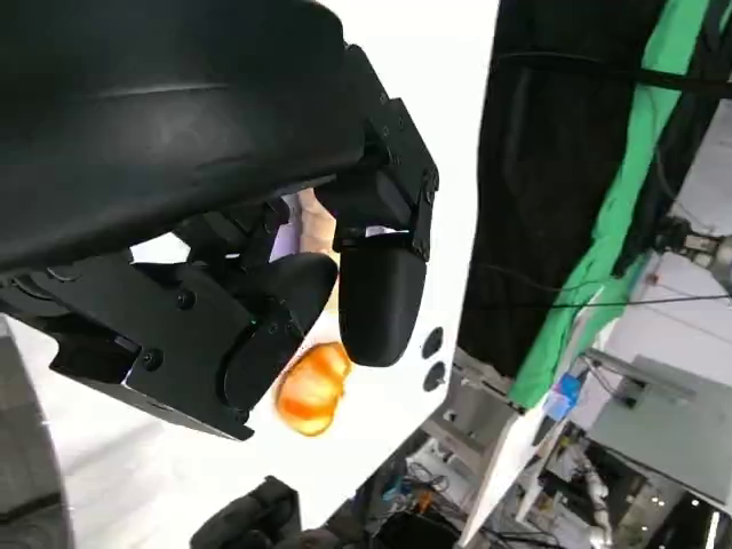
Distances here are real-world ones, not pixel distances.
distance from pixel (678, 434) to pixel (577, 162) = 90 centimeters
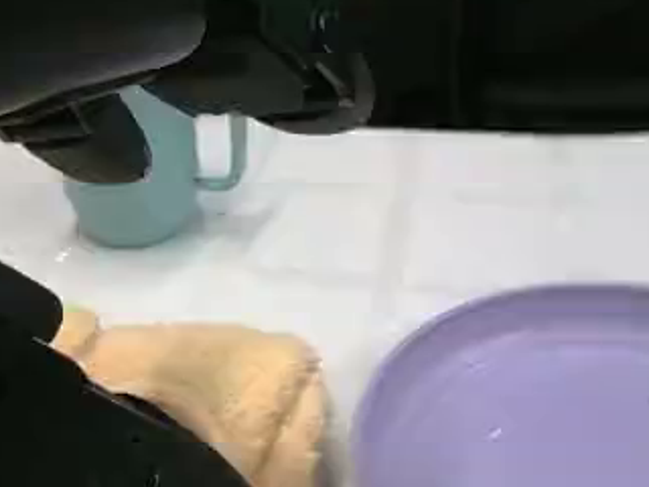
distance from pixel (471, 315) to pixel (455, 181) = 16 centimeters
